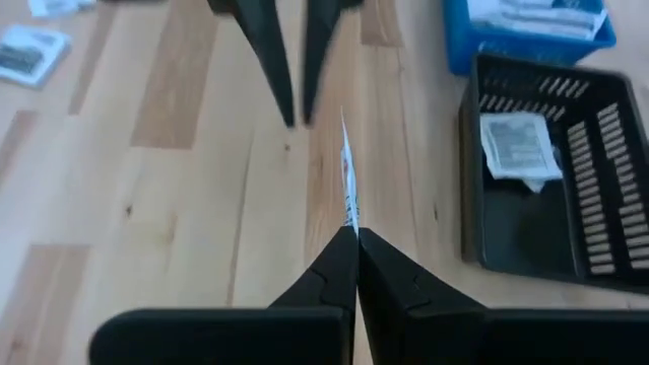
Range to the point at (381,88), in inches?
10.8 in
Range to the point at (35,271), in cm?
20.1 cm
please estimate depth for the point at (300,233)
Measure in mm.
221 mm
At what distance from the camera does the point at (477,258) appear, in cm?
18.0 cm
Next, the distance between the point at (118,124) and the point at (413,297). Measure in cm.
26.1 cm
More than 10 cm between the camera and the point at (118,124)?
yep
